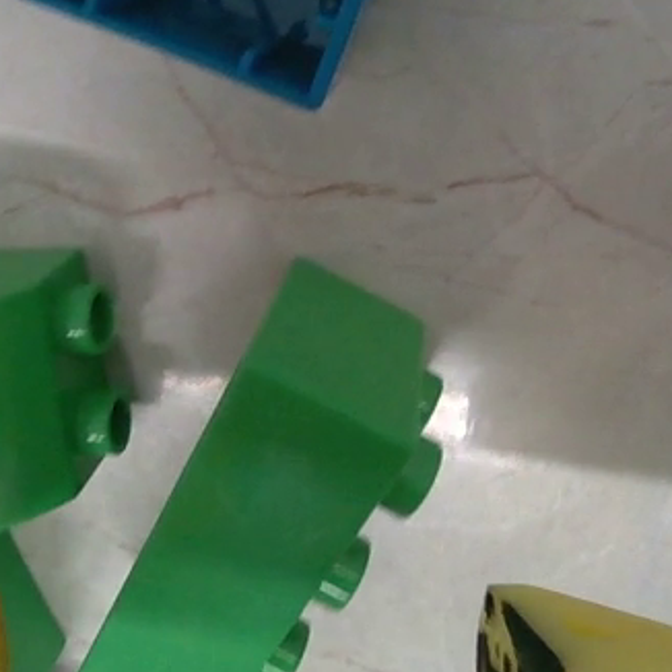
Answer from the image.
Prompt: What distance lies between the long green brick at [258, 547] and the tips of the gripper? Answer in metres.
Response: My estimate: 0.011 m.

